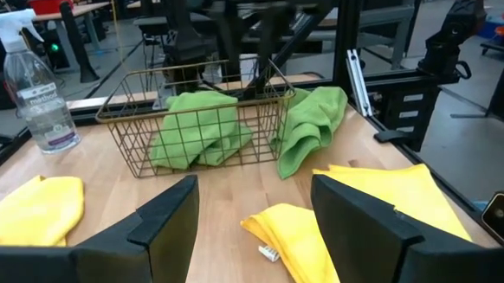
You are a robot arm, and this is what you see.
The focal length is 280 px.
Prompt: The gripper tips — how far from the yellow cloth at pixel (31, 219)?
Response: Roughly 385 mm.

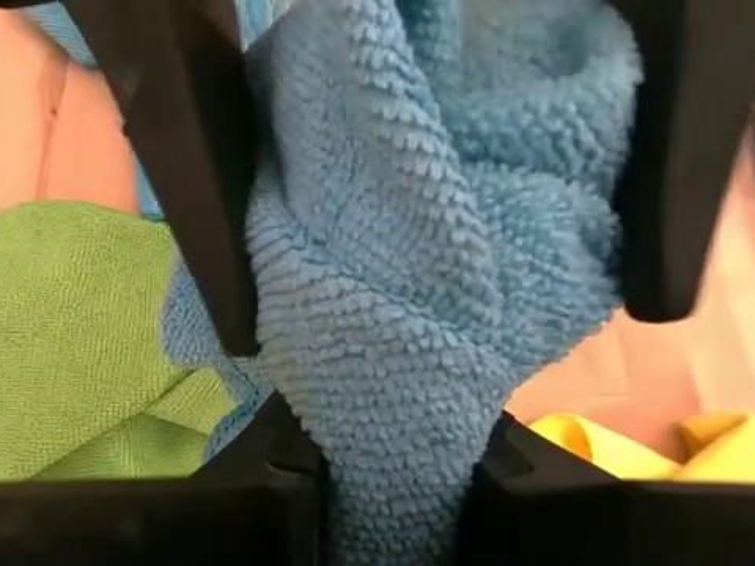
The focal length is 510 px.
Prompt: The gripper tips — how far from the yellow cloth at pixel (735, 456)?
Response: Roughly 263 mm.

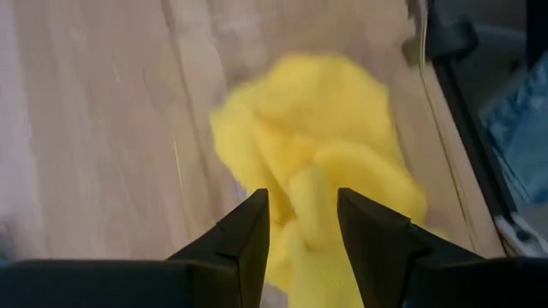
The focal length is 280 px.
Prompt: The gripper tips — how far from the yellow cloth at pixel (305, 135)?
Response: Roughly 108 mm.

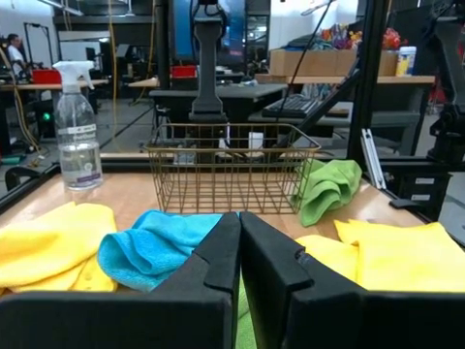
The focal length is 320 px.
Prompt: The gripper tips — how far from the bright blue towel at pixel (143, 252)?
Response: Roughly 271 mm.

